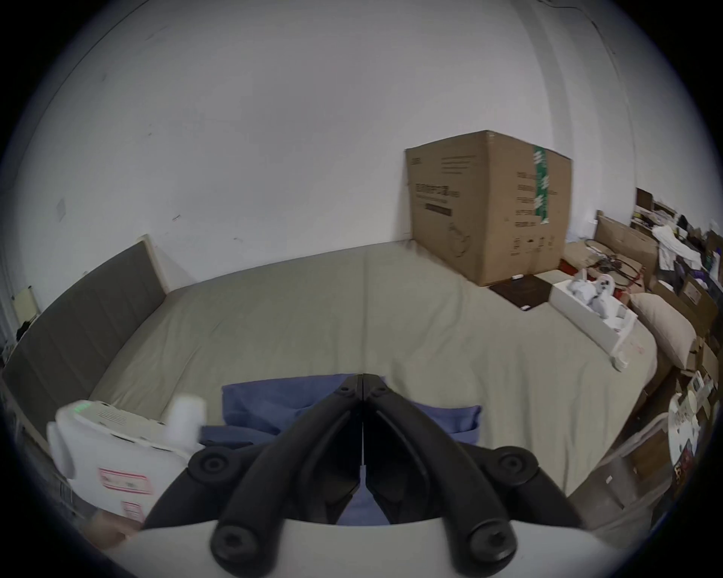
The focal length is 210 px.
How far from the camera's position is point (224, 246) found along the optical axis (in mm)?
972

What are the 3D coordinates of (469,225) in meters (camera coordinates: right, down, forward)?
(0.364, -0.215, 0.641)

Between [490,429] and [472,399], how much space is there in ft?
0.220

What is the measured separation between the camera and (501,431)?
24.7cm

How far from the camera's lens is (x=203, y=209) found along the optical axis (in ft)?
2.797

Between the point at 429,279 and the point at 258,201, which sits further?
the point at 258,201

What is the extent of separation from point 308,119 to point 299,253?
2.248ft

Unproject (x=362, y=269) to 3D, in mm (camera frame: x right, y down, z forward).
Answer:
(6, -77, 843)

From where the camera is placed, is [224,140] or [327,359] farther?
[224,140]

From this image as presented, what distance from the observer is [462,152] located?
0.553m

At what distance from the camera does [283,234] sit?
40.29 inches

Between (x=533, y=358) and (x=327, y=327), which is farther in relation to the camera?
(x=327, y=327)

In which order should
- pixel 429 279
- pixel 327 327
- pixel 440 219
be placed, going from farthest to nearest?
1. pixel 440 219
2. pixel 429 279
3. pixel 327 327

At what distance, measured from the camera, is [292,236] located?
1040 millimetres

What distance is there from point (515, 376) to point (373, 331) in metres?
0.338

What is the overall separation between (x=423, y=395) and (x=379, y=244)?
0.877 metres

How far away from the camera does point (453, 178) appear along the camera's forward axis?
65.2 cm

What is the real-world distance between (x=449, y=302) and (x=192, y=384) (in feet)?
2.366

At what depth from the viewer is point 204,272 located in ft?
3.282

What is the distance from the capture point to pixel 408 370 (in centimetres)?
39.9

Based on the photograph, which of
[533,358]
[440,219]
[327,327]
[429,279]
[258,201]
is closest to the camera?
[533,358]

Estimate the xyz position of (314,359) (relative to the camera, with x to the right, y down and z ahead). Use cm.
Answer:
(-10.3, 15.5, 45.1)

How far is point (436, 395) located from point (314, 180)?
999 millimetres
